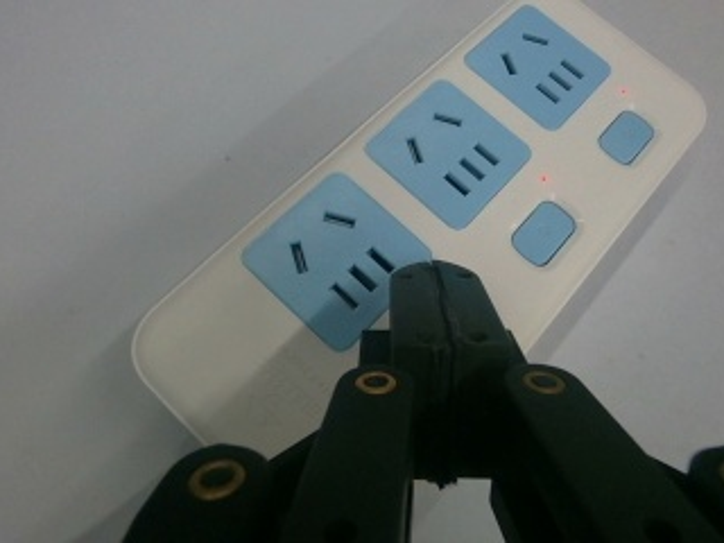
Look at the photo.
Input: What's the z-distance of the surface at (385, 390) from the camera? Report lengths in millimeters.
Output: Depth: 70 millimeters.
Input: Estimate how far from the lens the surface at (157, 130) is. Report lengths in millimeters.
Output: Depth: 161 millimeters.
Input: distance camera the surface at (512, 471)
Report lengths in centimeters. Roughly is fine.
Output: The camera is 7 centimeters from the surface at (512, 471).
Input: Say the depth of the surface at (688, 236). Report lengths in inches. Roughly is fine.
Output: 6 inches or so.
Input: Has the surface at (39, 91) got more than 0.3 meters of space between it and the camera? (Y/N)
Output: N
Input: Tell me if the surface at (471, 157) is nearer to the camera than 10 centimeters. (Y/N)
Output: N
